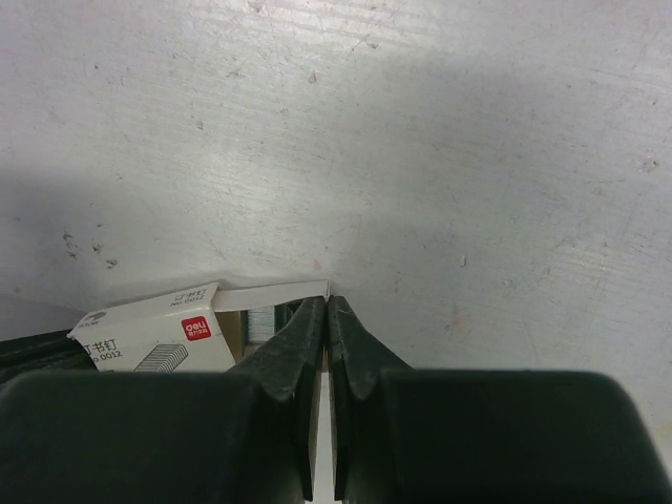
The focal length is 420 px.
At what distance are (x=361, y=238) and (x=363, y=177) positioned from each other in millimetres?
21

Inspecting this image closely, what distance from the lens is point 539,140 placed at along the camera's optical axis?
12.4 cm

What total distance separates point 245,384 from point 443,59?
0.113 meters

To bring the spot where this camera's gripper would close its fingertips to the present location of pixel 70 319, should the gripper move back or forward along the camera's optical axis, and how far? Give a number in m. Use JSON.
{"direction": "forward", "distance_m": 0.019}

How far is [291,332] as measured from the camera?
10.3 centimetres

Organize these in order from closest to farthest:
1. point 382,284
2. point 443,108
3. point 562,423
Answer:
point 562,423, point 443,108, point 382,284

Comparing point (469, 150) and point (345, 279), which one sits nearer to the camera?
point (469, 150)

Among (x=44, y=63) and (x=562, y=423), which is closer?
(x=562, y=423)

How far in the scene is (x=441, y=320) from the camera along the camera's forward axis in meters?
0.150

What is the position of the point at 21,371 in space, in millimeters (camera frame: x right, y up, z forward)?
(-100, -39, 131)

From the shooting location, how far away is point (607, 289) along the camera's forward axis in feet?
0.456

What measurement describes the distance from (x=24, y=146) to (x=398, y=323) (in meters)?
0.146

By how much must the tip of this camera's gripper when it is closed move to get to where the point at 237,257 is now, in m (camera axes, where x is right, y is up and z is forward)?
(-0.032, 0.016, 0.000)

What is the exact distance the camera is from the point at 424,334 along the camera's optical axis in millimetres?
153

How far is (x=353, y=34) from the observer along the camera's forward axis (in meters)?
0.119

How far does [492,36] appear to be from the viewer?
0.378 feet

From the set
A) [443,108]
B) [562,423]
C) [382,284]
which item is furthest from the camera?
[382,284]

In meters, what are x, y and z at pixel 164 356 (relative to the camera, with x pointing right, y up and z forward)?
(-0.059, -0.037, 0.144)

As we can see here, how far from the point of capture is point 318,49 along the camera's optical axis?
12.1 centimetres

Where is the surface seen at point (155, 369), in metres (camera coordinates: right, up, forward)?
(-0.063, -0.042, 0.146)

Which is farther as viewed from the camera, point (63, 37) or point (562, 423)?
point (63, 37)

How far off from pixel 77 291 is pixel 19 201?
3.9cm

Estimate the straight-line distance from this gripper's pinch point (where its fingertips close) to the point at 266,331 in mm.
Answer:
26

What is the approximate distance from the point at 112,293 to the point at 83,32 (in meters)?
0.092

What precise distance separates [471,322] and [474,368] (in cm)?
2.0

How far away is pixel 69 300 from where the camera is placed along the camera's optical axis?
16.5 centimetres

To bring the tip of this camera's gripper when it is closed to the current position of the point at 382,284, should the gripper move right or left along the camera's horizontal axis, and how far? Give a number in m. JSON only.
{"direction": "right", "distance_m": 0.020}
